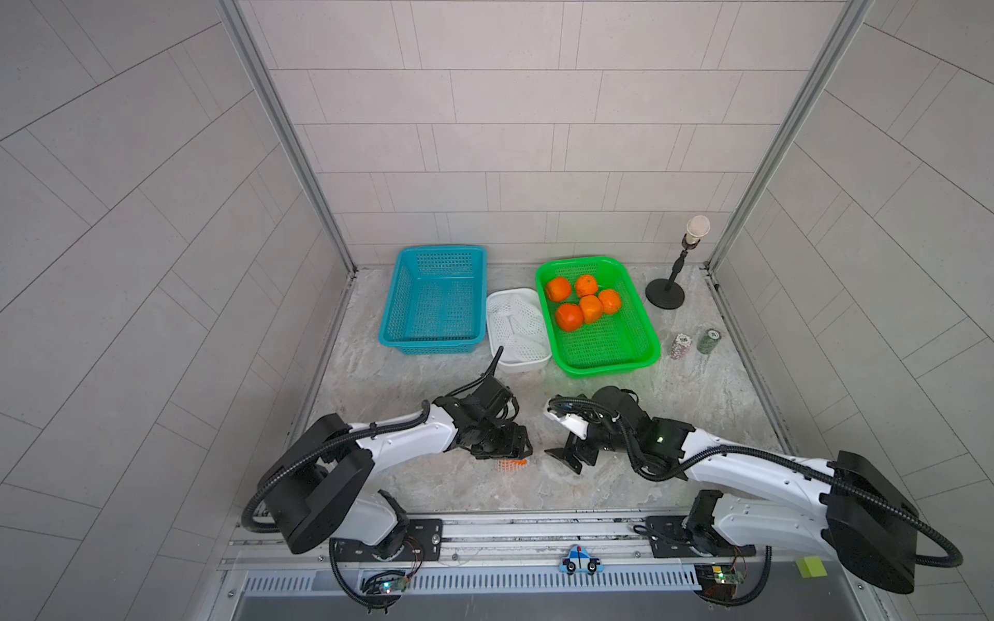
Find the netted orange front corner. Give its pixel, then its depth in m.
(610, 301), 1.057 m
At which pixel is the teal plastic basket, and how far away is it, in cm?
(436, 302), 112.5 cm
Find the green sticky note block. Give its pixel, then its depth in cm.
(808, 567), 68.8 cm
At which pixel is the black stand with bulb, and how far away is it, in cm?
(667, 294), 114.0 cm
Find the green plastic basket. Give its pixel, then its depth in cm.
(598, 323), 107.6 cm
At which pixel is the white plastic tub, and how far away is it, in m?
(516, 316), 1.004 m
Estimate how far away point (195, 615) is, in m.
0.663
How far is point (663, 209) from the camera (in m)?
1.118
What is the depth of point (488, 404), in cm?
68.5
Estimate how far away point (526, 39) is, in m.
0.775
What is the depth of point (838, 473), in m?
0.453
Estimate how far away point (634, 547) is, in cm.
73.5
